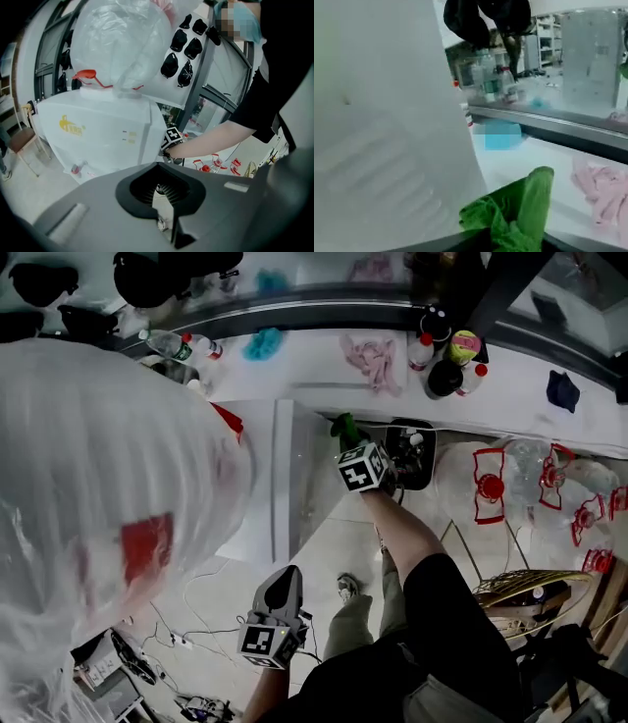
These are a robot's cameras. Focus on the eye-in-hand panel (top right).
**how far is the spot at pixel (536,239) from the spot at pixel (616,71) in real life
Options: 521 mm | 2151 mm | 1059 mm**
521 mm

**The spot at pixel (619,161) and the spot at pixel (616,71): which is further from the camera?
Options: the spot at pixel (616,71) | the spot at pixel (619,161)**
the spot at pixel (616,71)

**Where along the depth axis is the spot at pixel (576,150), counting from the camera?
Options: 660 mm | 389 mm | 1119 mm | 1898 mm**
389 mm

